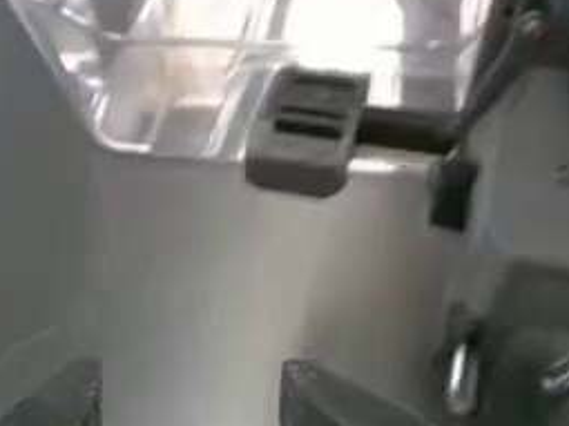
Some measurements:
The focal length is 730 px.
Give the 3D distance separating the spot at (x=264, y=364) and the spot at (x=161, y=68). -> 0.149 meters
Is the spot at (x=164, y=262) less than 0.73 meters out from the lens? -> yes
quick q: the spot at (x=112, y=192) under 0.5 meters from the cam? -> yes
